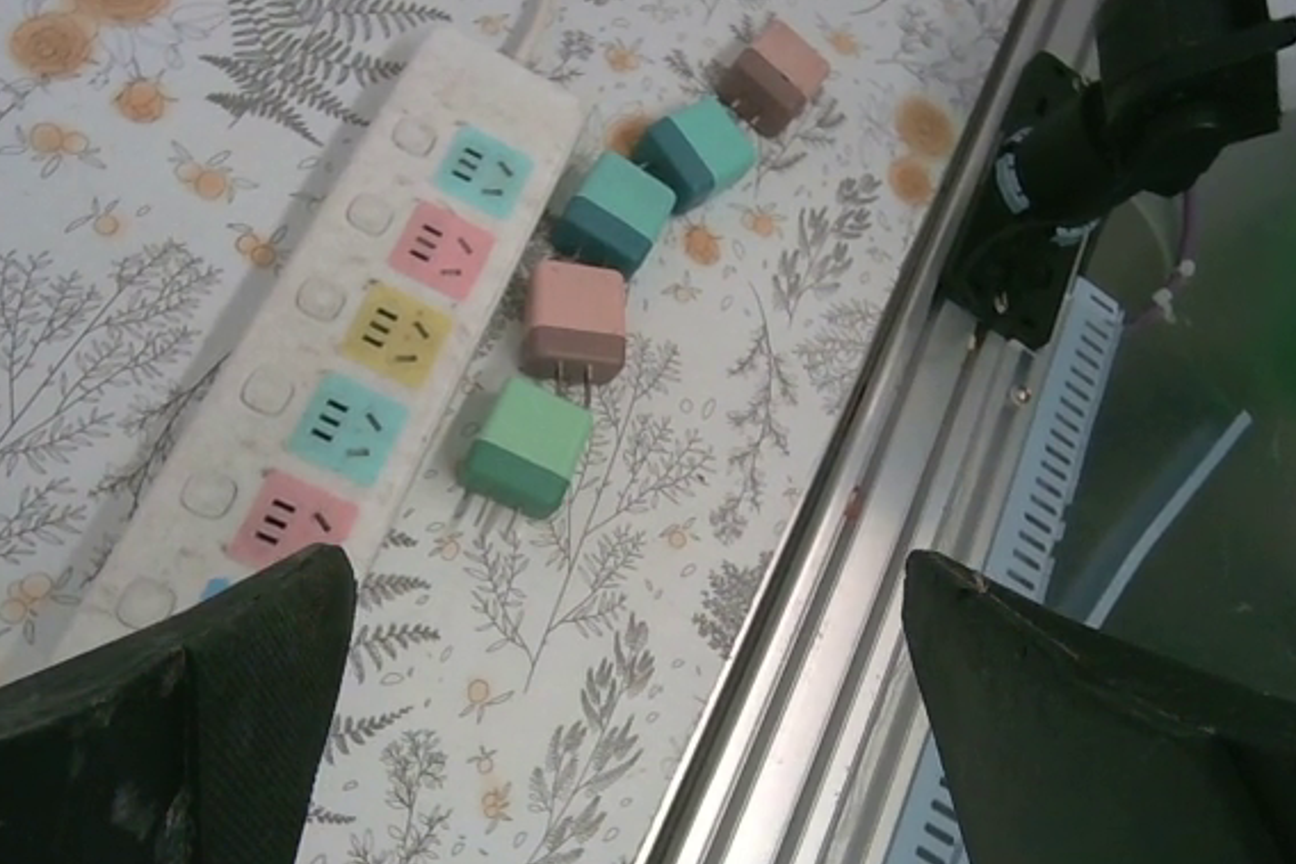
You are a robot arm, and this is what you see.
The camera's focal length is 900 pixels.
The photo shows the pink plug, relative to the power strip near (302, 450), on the right.
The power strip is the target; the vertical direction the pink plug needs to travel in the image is down.
